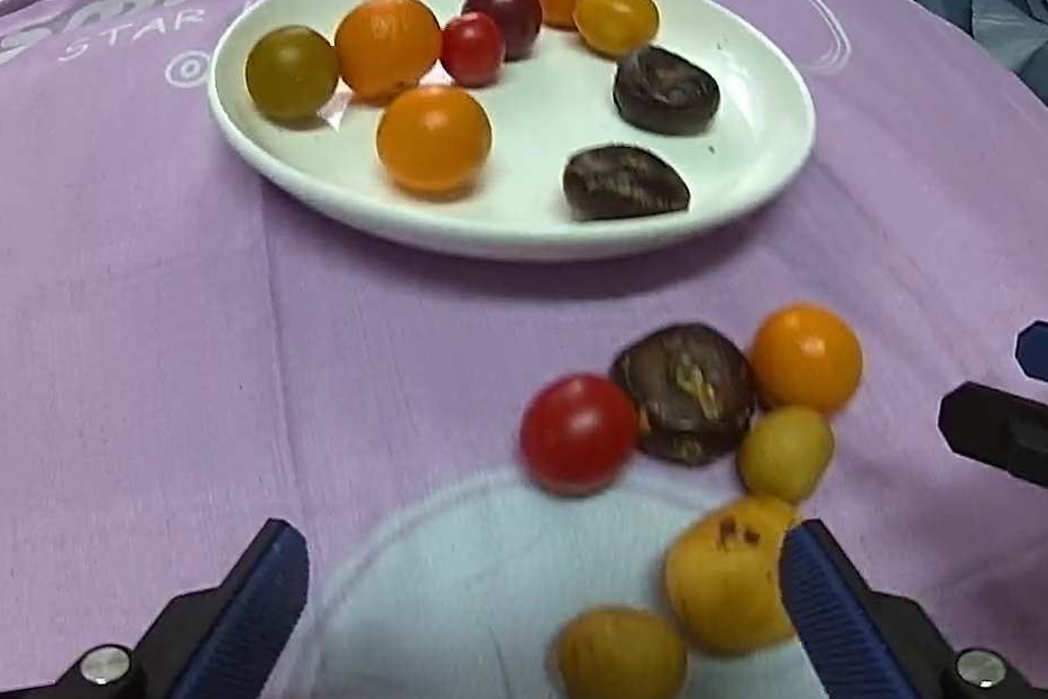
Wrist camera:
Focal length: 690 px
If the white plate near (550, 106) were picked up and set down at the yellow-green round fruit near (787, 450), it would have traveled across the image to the right.
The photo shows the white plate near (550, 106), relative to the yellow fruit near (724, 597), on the left.
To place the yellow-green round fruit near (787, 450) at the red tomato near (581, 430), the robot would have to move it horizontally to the left in the image.
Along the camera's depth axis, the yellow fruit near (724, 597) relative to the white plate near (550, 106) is closer.
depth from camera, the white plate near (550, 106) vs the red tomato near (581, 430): farther
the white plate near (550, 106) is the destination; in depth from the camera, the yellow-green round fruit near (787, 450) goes farther
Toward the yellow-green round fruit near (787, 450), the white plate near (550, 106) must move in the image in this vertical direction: down.
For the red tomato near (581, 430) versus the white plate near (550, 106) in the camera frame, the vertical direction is down.
